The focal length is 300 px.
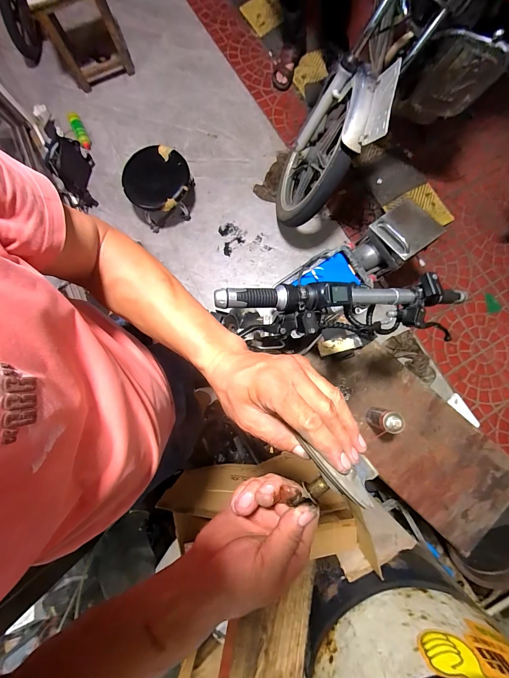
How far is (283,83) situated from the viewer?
164.9 centimetres

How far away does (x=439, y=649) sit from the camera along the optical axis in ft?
2.082

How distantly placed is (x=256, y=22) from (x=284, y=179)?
1007 millimetres

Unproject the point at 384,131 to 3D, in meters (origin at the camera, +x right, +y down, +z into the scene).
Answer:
(0.392, -0.632, 0.911)

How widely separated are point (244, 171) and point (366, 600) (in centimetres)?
180.2

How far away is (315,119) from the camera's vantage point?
44.69 inches

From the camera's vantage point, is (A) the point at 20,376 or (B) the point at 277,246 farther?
(B) the point at 277,246

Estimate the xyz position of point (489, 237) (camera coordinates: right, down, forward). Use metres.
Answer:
(1.241, -0.541, 1.611)

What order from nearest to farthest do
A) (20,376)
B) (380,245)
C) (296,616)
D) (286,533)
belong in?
1. (20,376)
2. (286,533)
3. (296,616)
4. (380,245)

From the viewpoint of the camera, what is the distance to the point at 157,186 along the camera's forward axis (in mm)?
1371

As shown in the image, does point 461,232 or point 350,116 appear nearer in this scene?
point 350,116

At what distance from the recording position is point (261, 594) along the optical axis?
240mm

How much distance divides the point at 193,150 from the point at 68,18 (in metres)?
0.988

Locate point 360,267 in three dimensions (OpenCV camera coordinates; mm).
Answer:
(441, -303, 1258)

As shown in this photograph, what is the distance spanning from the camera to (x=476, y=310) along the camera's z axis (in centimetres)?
149.3

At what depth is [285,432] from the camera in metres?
0.273

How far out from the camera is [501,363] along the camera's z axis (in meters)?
1.456

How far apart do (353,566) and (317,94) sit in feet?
6.022

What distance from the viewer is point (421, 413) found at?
1043mm

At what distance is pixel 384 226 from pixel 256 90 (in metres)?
1.190

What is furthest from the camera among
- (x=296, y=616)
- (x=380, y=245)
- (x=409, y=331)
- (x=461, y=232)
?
(x=461, y=232)

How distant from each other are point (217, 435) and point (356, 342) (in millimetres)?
755

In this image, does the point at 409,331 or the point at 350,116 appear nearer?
the point at 350,116
